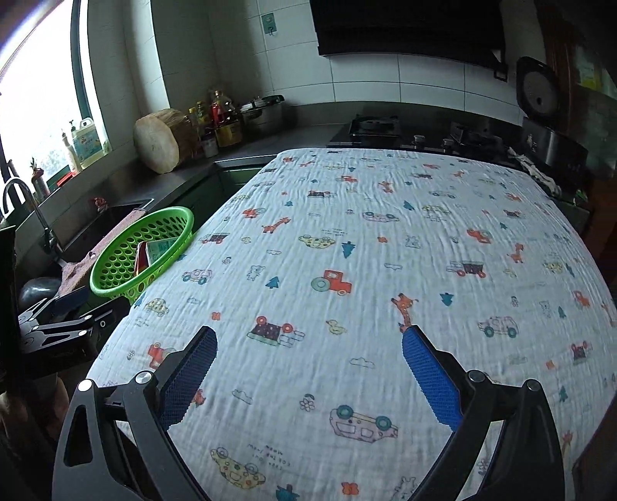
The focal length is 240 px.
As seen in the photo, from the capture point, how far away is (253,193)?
0.481 m

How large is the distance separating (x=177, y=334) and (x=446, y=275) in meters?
0.323

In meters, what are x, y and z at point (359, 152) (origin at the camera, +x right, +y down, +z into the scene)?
(0.144, -0.309, 0.606)

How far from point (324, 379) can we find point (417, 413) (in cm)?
8.5

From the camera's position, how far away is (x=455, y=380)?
0.065 m

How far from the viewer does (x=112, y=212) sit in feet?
2.469

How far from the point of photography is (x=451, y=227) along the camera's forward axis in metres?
0.308

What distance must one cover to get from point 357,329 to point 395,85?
1151mm

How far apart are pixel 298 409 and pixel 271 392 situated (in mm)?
30

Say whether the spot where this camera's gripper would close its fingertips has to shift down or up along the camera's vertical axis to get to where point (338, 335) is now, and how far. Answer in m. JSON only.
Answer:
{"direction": "down", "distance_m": 0.033}

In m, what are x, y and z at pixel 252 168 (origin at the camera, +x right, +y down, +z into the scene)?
(-0.206, -0.347, 0.809)

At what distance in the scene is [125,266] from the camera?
0.458m

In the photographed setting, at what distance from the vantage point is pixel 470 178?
429 millimetres

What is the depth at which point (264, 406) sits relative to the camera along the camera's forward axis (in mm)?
173

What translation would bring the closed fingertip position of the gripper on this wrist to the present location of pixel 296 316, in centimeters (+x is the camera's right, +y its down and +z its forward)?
(-1.3, 1.9, 11.1)

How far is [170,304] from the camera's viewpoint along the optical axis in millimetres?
274

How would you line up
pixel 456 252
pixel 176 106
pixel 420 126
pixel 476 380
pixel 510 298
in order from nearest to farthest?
pixel 476 380
pixel 510 298
pixel 456 252
pixel 176 106
pixel 420 126

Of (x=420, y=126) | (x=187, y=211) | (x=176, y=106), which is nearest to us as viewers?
(x=187, y=211)

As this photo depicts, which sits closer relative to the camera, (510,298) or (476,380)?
(476,380)

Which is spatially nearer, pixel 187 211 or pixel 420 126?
pixel 187 211

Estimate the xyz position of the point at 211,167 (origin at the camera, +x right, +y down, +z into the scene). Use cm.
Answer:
(-37.5, -36.9, 81.9)

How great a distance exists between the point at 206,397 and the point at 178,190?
2.349 ft

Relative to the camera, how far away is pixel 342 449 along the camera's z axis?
0.137 metres

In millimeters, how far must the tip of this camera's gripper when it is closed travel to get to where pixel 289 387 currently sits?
91

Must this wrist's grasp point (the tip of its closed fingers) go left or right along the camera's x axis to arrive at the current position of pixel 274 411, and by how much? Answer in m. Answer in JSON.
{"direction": "left", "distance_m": 0.029}

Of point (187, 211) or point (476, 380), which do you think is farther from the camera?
point (187, 211)

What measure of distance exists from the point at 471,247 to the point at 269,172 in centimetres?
48.6
